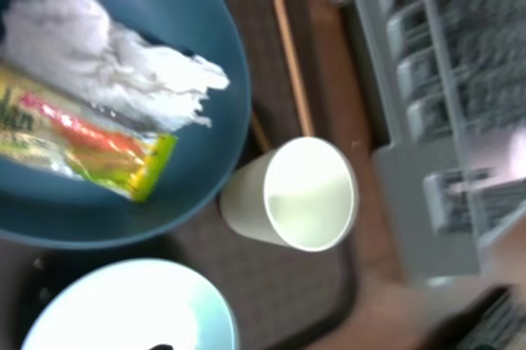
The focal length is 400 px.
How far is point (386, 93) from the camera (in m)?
0.392
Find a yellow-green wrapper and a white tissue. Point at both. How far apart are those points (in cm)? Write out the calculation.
Yellow-green wrapper: at (21, 122), depth ≈ 21.4 cm
White tissue: at (73, 49), depth ≈ 23.0 cm
Offset in the image plane ≈ 5.0 cm
Depth offset = 23.0 - 21.4 = 1.6 cm
Total distance = √(offset in the image plane² + depth offset²) = √(5.0² + 1.6²) = 5.2 cm
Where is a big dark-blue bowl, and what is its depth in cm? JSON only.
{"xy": [37, 209], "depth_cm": 22.3}
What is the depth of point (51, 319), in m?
0.203
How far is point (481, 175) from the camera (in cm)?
44.2
